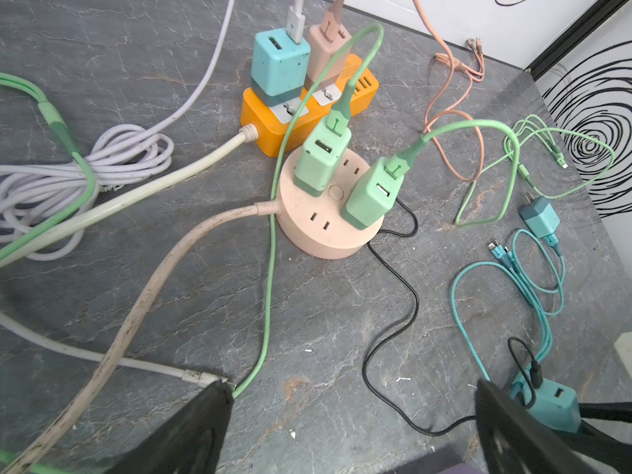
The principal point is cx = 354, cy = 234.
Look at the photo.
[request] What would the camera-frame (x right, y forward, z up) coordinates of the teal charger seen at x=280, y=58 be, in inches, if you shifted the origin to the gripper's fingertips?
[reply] (-2.1, 4.1, 7.0)
